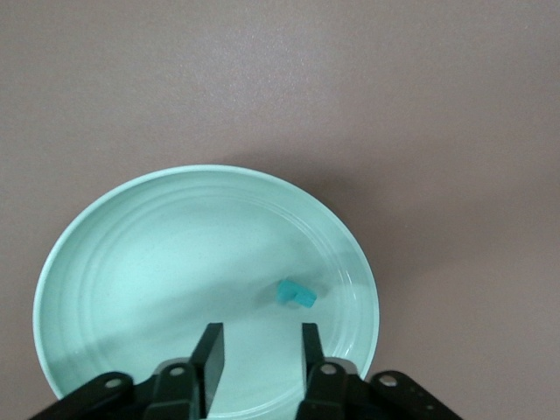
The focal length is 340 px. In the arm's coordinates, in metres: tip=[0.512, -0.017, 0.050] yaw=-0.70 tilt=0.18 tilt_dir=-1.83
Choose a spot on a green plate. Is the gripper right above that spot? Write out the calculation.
Green plate: pixel (114, 262)
Spot straight below the gripper: (259, 289)
Error right in the picture ≈ -0.087 m
Error up in the picture ≈ 0.024 m
Picture right, in the arm's axes = (cos(yaw), sin(yaw)) = (cos(-0.70), sin(-0.70)) = (0.765, -0.644)
Picture up, in the arm's axes = (-sin(yaw), cos(yaw)) = (0.644, 0.765)
Move = error right · picture right + error up · picture up = -0.087 · (0.765, -0.644) + 0.024 · (0.644, 0.765) = (-0.051, 0.074) m
Goal = tip + move = (0.512, -0.017) + (-0.051, 0.074) = (0.461, 0.057) m
Length of the move = √((-0.051)² + 0.074²) = 0.090 m
Lined up (within 0.02 m)? 0.090 ≥ 0.02, so no
